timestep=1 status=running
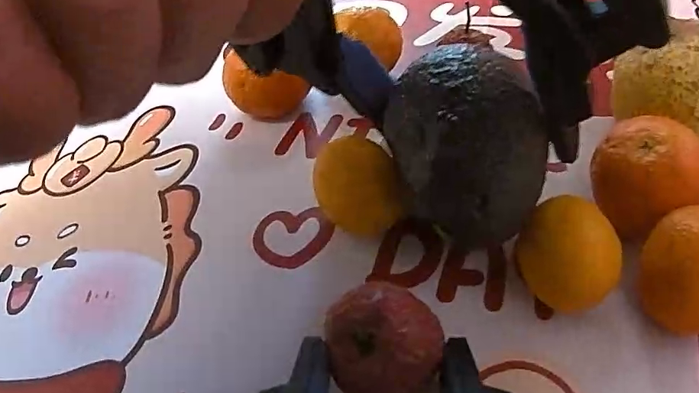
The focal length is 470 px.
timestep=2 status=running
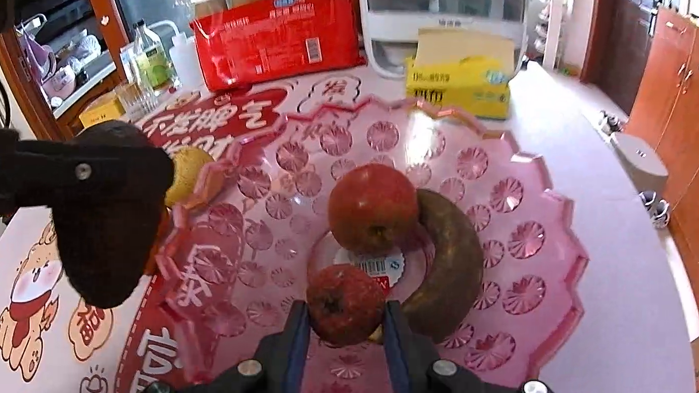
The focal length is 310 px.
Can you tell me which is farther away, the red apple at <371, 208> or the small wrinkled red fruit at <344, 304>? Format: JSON {"estimate": "red apple"}
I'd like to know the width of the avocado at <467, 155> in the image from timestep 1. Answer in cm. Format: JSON {"estimate_cm": 4.8}
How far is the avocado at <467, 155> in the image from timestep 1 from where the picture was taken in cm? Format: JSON {"estimate_cm": 12.7}
